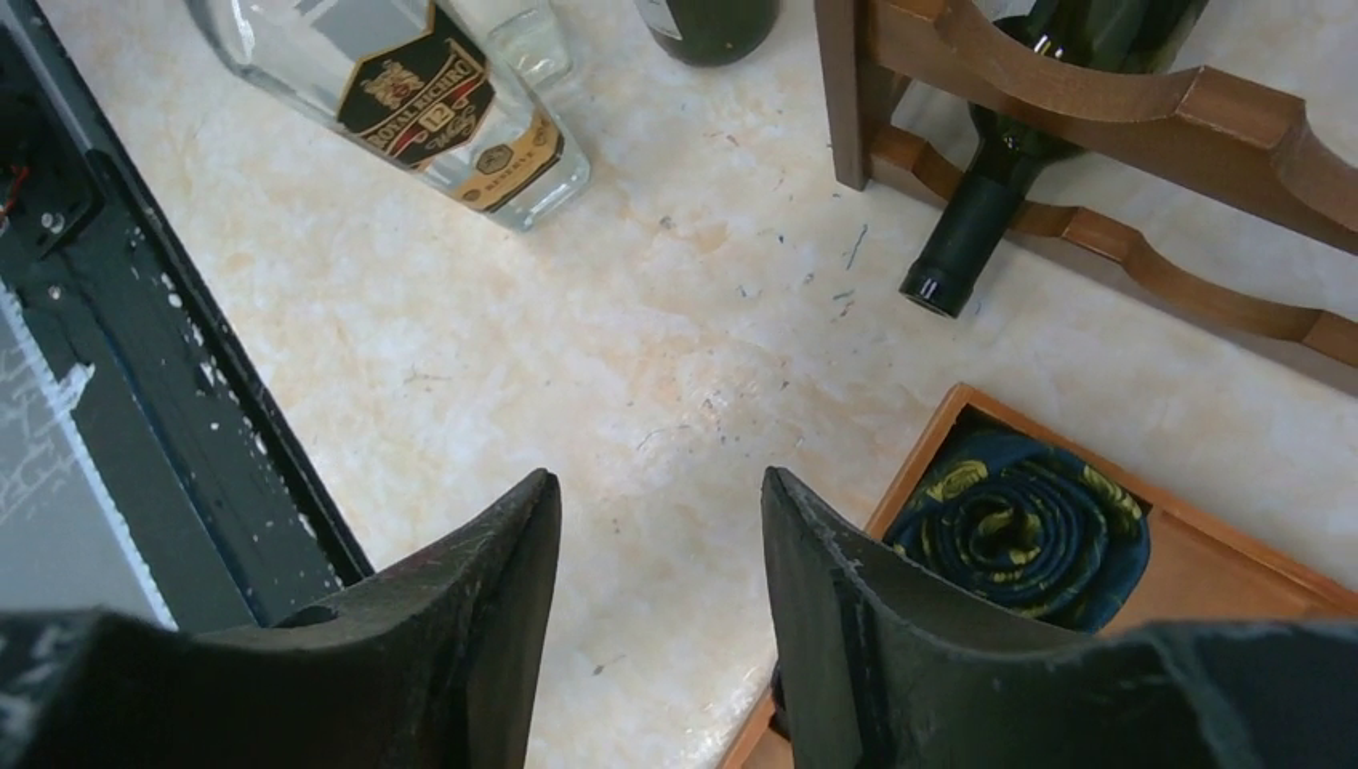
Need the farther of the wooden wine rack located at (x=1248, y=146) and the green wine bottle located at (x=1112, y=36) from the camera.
the green wine bottle
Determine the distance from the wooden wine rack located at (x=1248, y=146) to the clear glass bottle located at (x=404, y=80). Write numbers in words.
twenty-seven centimetres
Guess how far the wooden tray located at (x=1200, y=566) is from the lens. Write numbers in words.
thirty centimetres
